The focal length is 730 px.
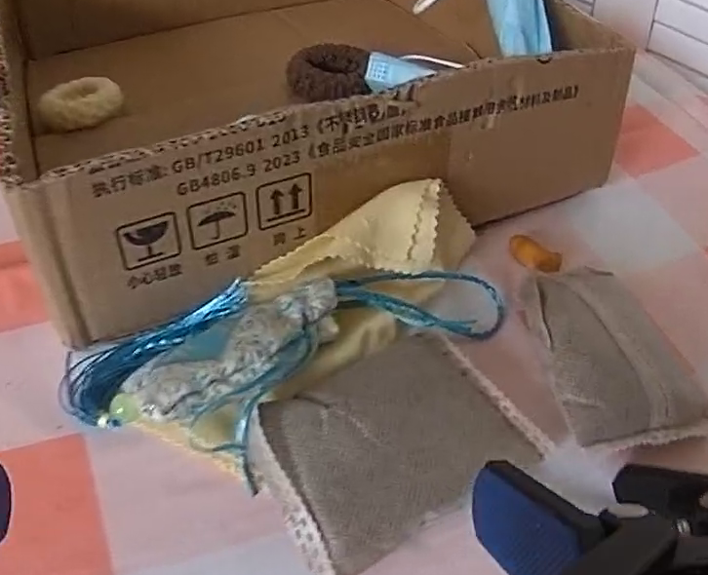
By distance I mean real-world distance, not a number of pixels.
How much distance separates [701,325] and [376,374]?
149 millimetres

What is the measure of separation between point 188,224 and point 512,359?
0.410ft

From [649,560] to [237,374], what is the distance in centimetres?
14.9

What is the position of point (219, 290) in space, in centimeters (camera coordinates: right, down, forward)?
(-4.8, 0.1, 26.1)

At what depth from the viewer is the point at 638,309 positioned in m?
0.27

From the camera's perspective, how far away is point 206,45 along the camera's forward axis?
416 mm

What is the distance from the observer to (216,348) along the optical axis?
221mm

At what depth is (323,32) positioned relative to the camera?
0.43 metres

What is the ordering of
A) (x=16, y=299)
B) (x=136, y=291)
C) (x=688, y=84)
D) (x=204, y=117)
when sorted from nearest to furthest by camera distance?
(x=136, y=291) < (x=16, y=299) < (x=204, y=117) < (x=688, y=84)

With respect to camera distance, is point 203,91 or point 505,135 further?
point 203,91

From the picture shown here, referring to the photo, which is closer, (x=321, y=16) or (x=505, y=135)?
(x=505, y=135)

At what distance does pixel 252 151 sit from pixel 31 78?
230 millimetres

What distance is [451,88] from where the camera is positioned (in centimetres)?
24.9

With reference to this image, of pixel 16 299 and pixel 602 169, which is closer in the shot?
pixel 16 299

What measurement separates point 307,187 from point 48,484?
0.435ft

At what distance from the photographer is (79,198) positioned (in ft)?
0.69

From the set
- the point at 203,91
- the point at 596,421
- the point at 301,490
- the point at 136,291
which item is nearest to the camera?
the point at 301,490

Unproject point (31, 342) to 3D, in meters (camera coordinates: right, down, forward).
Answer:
(-0.120, 0.021, 0.254)

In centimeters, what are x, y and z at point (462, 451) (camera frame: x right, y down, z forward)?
(3.4, 4.9, 21.6)

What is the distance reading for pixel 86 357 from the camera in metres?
0.25

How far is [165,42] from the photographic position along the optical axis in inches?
16.45

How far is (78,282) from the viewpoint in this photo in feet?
0.76

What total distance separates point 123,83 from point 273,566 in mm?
282
